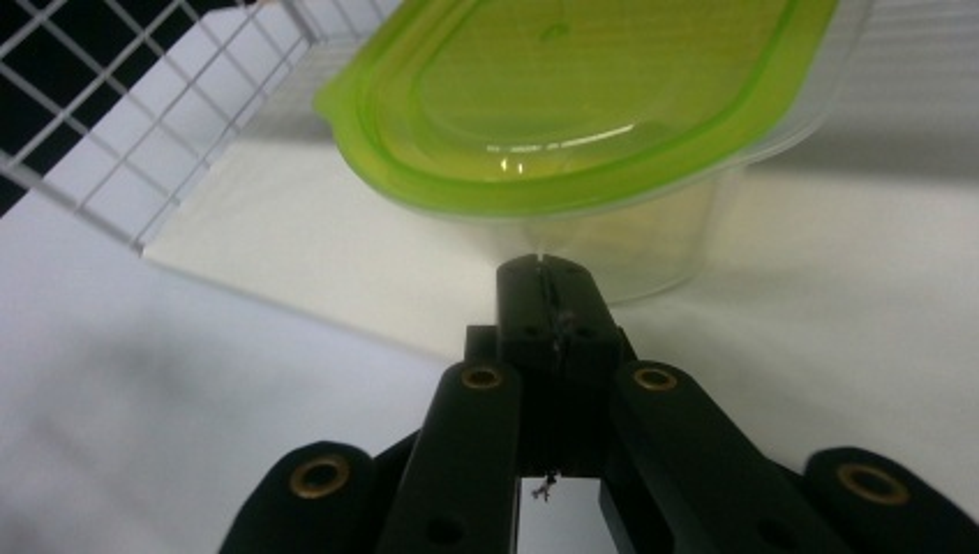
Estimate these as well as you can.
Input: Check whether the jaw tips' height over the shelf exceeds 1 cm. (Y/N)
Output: Y
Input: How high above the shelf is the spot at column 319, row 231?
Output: 0.0 cm
